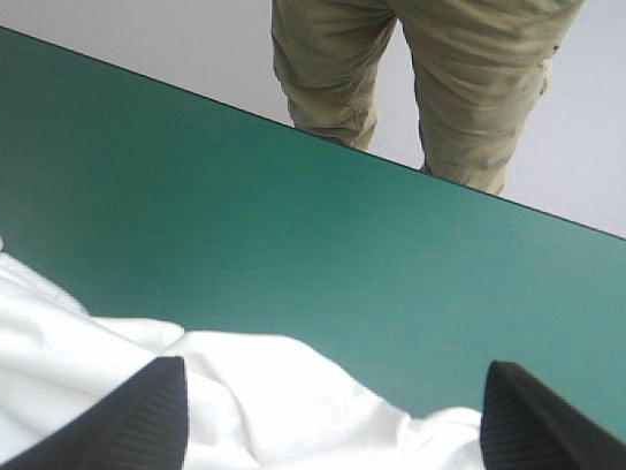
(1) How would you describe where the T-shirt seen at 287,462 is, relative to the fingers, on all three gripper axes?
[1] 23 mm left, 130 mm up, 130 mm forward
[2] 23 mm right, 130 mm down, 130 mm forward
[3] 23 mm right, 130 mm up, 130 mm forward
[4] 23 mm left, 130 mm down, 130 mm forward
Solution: [4] 23 mm left, 130 mm down, 130 mm forward
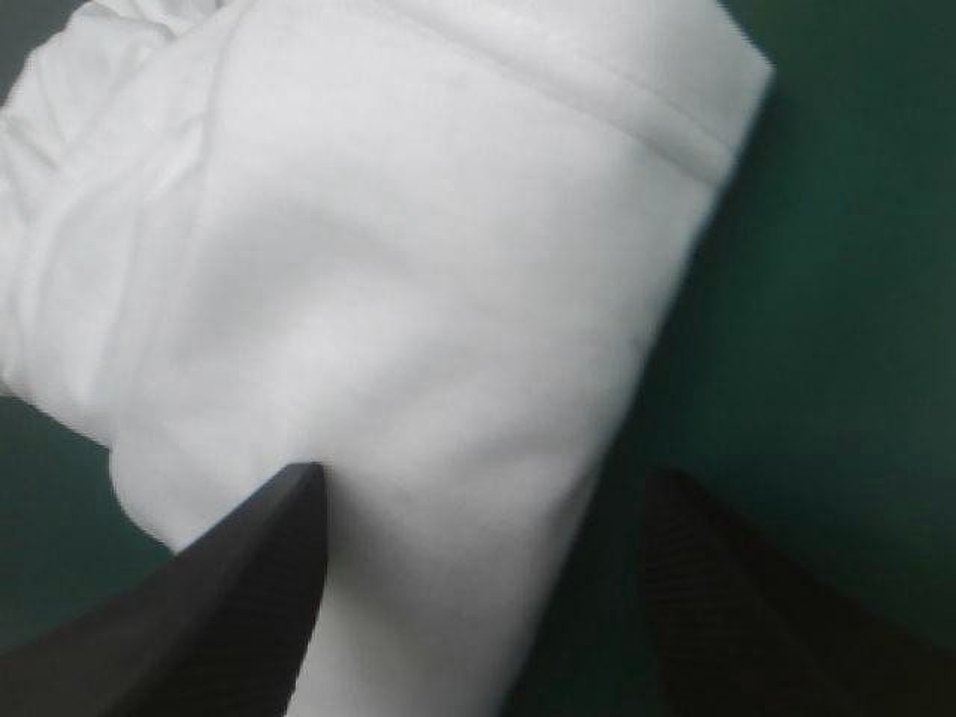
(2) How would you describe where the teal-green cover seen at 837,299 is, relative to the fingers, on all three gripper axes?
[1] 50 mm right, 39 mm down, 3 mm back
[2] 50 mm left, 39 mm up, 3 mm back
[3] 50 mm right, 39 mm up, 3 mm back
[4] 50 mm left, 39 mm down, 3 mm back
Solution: [3] 50 mm right, 39 mm up, 3 mm back
